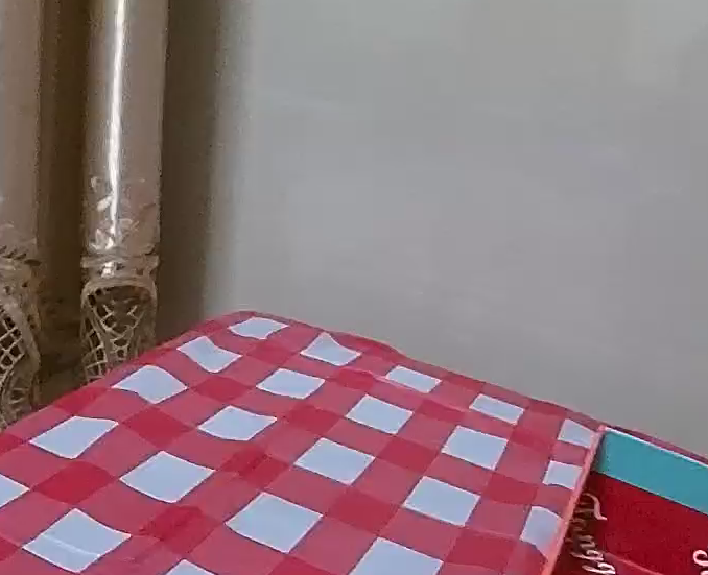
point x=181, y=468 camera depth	34 centimeters
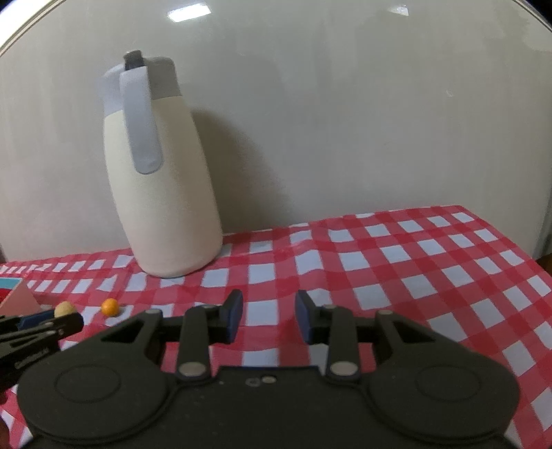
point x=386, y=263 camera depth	28 centimeters
